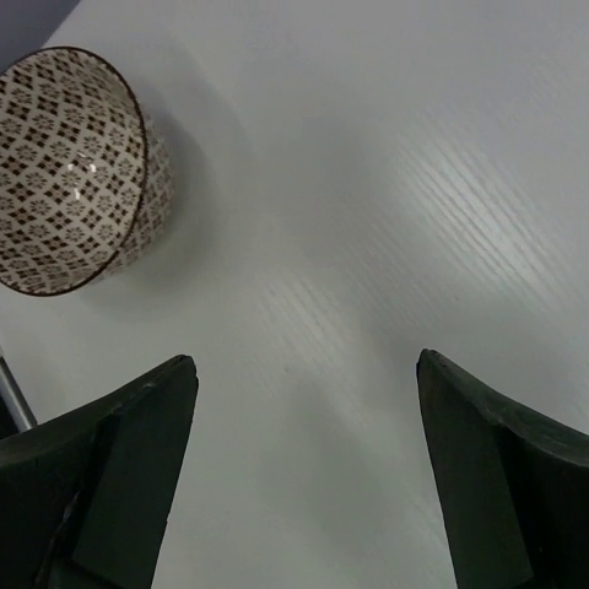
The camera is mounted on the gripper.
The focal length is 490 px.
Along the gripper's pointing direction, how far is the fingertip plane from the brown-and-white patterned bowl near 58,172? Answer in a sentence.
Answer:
The gripper's remaining advance to be level with the brown-and-white patterned bowl near 58,172 is 15.0 cm.
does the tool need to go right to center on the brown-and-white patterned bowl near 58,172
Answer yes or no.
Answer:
No
